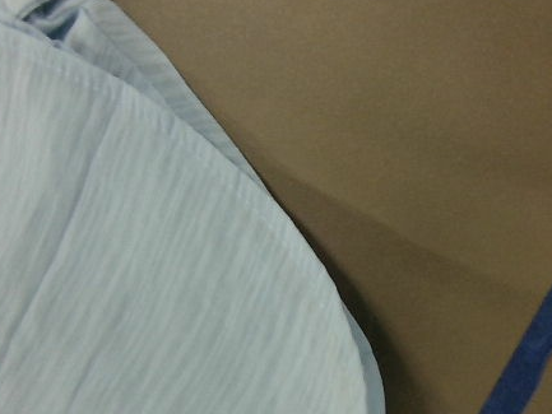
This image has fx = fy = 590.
From where the picture was taken, the point at [499, 285] is about 164 millimeters away.
The point at [125, 302] is at a depth of 206 millimeters.
The estimated depth of the point at [435, 401] from the camera is 170 millimeters.
